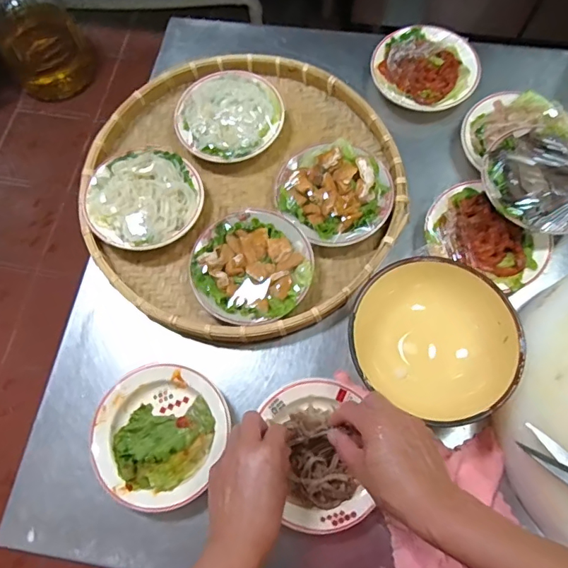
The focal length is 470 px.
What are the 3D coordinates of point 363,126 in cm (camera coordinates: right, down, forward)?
(10.9, -21.6, 64.5)

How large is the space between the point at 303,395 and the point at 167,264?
9.54 inches

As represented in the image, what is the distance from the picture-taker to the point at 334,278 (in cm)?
58.5

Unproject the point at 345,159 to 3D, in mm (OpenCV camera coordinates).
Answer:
(79, -161, 606)

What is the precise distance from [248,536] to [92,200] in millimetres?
431

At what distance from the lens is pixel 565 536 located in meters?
0.44

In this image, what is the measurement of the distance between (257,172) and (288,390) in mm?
296

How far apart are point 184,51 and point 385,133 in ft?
1.10

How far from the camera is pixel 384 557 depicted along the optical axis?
1.574ft

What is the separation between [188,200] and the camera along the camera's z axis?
1.966 ft

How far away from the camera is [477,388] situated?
51.1 cm

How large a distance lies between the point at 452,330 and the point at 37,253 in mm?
1176

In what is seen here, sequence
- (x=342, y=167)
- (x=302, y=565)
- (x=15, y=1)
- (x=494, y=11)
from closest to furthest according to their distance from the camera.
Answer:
(x=302, y=565) < (x=342, y=167) < (x=15, y=1) < (x=494, y=11)

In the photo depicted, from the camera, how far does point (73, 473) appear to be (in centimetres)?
52.3

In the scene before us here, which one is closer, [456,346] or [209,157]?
[456,346]

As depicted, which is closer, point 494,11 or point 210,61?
point 210,61

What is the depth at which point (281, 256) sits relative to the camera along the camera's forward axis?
22.59 inches

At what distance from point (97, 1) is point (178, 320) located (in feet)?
4.68

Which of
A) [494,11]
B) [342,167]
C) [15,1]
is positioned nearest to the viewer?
[342,167]

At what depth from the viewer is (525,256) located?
1.847 ft

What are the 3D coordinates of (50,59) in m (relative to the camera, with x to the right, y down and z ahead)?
(-0.697, -0.670, 1.403)

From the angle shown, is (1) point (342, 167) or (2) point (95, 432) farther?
(1) point (342, 167)

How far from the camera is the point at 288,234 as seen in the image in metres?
0.58
